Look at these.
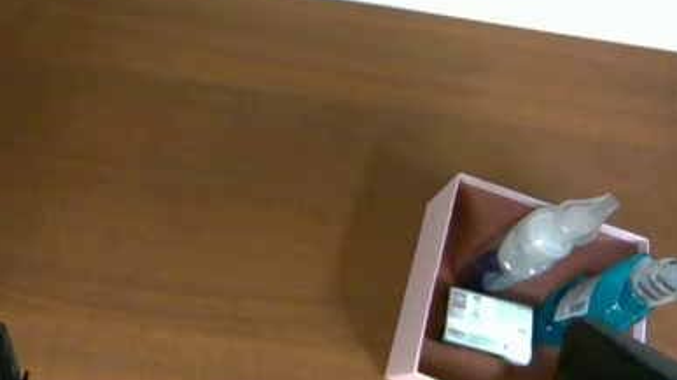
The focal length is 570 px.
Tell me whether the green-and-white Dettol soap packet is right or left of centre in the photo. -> right
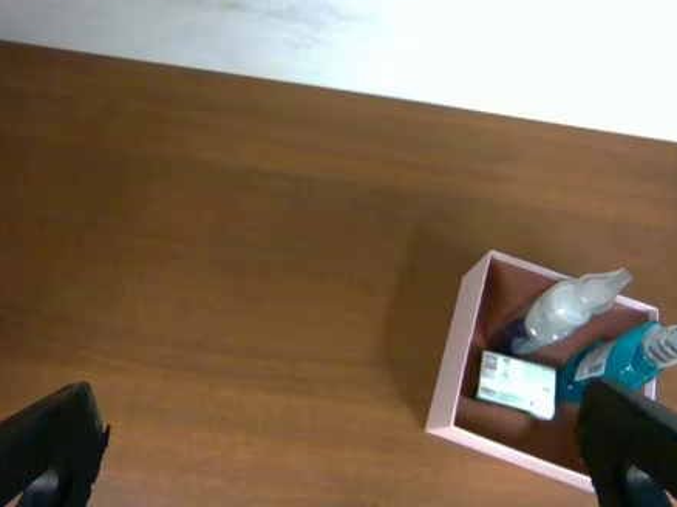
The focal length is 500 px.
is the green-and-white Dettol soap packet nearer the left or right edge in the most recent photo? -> right
